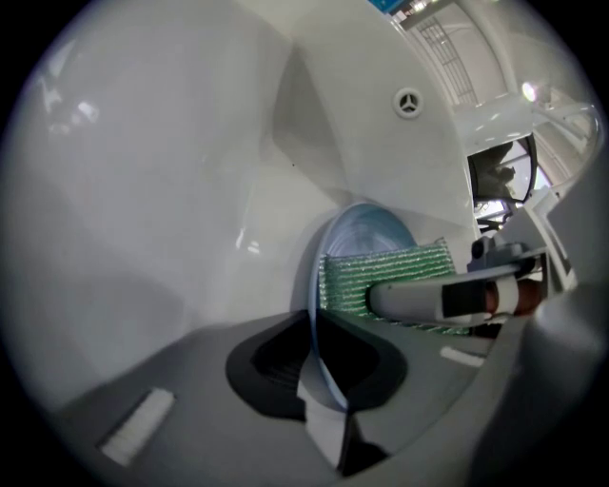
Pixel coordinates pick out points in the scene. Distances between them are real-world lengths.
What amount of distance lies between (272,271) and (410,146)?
0.563ft

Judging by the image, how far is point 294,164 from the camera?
0.121 metres

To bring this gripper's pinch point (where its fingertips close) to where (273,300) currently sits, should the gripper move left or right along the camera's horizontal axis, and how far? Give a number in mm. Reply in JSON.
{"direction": "left", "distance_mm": 32}

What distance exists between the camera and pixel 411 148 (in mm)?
109

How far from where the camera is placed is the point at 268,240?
0.329ft

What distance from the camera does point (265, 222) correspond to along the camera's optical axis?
10.0 centimetres

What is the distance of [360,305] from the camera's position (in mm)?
101

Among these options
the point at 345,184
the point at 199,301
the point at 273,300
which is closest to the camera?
the point at 199,301

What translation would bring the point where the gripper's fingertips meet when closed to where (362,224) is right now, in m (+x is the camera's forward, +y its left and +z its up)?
(0.060, -0.060, 0.075)

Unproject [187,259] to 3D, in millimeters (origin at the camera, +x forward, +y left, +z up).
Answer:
(65, 65, -9)

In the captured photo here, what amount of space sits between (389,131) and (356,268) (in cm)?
12.7

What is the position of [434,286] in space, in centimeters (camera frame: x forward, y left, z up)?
(6.5, -7.4, -2.6)

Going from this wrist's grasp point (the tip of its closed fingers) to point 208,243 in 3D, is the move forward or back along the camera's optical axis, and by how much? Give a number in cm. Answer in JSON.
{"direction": "back", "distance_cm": 3.6}

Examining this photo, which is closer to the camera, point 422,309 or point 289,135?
point 422,309

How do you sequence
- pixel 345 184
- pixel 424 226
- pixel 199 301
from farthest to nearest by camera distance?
pixel 424 226 > pixel 345 184 > pixel 199 301

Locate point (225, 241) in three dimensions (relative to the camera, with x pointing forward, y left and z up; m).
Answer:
(0.080, 0.050, 0.001)

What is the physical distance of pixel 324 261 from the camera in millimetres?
127

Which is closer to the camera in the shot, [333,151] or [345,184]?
[333,151]

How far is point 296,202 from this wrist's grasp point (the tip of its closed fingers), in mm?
90

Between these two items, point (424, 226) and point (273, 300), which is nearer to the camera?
point (273, 300)

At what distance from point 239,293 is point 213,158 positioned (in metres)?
0.089

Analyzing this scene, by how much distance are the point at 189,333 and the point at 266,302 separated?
0.052m

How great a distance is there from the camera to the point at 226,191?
82 mm

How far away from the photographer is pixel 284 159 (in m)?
0.114

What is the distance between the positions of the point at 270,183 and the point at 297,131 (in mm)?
52

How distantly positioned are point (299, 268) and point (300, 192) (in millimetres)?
68

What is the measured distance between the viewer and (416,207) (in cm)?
17.6
